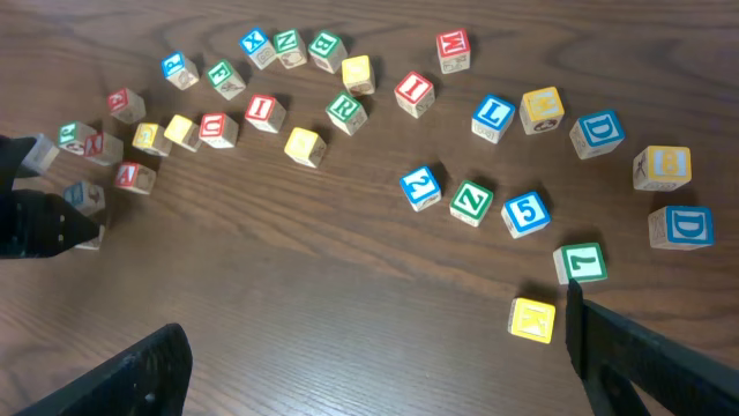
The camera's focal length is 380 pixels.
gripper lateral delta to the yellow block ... right by 0.14m
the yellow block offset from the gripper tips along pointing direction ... 0.17m
